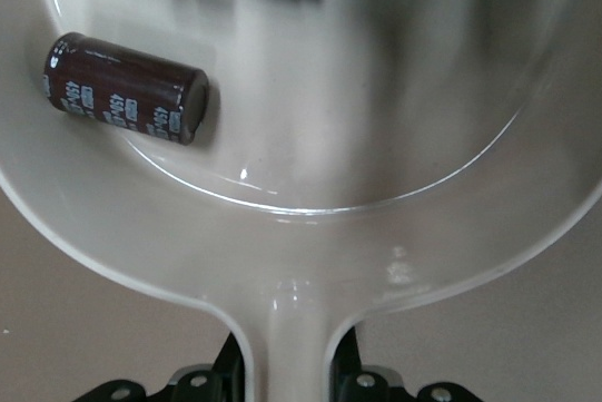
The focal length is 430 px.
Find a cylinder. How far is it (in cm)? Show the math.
Position in the image: (105, 81)
Edge pixels: (114, 124), (135, 51)
Apparent size = sqrt((135 - 114)**2 + (124 - 51)**2) = 76 px
True size ~ 2.9 cm
Distance = focal length * true size / apparent size = 430 * 2.9 / 76 = 16.4 cm
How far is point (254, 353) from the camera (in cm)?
13.6
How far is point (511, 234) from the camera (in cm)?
14.1
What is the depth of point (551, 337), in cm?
20.8
